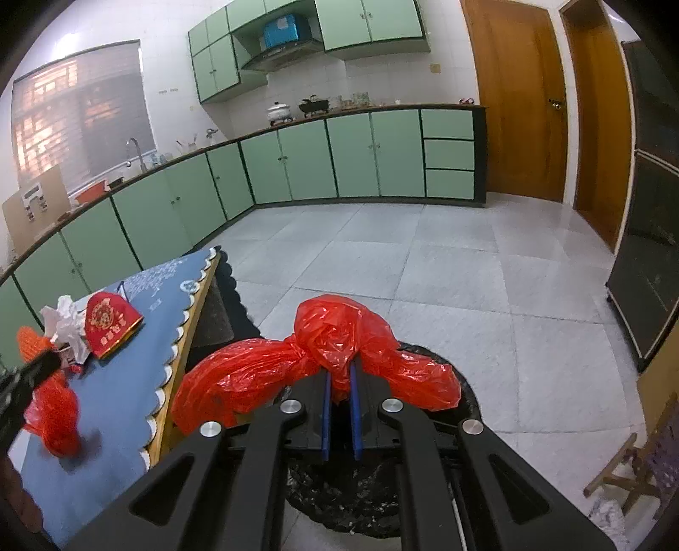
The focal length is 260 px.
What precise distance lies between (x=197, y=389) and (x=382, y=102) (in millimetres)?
2596

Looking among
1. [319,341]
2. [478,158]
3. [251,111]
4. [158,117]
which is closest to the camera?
[319,341]

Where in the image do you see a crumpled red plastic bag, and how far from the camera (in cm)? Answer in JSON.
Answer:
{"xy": [335, 335], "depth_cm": 11.0}

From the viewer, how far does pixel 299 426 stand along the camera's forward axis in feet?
0.23

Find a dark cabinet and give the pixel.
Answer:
(649,254)

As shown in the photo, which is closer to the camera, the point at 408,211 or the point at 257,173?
the point at 408,211

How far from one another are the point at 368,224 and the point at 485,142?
1.08 metres

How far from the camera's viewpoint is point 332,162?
77.47 inches

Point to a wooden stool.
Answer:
(628, 479)

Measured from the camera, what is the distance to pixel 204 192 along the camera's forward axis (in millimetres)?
1893

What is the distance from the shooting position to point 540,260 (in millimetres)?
1106

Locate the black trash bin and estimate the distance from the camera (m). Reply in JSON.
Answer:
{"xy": [467, 407], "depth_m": 0.349}

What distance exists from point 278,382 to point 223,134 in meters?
3.31

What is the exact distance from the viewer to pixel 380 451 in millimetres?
60

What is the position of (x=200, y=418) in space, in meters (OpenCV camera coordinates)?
(-0.061, 0.057, 0.092)

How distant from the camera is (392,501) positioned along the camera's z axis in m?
0.30

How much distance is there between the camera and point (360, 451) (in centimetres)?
6.0

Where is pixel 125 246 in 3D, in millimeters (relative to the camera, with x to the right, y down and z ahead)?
(-1471, -292, 1324)

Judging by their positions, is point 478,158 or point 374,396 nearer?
point 374,396

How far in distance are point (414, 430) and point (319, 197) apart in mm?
2331

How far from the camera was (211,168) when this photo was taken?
6.284 feet
